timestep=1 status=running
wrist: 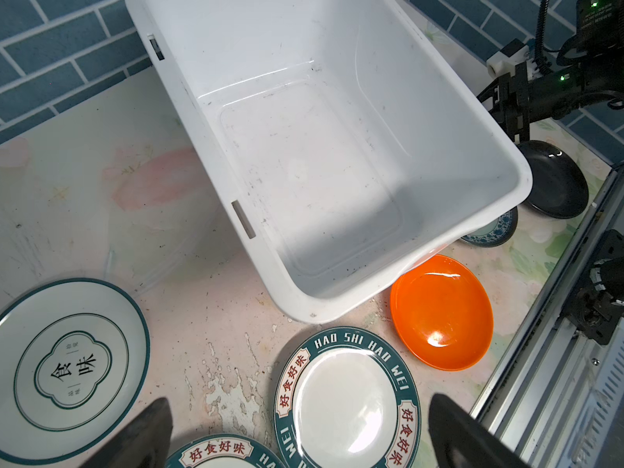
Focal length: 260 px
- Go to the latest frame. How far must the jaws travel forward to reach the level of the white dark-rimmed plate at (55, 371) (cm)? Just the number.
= 15.6
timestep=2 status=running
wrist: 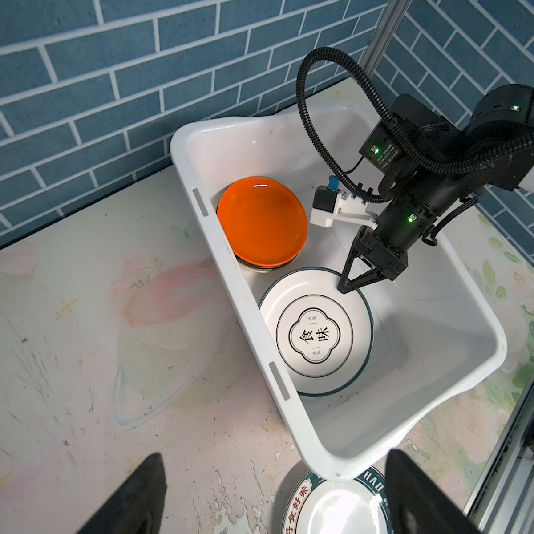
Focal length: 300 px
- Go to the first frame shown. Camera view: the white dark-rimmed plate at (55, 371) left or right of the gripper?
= left
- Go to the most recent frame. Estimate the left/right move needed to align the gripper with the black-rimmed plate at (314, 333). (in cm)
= 7.2 to the right
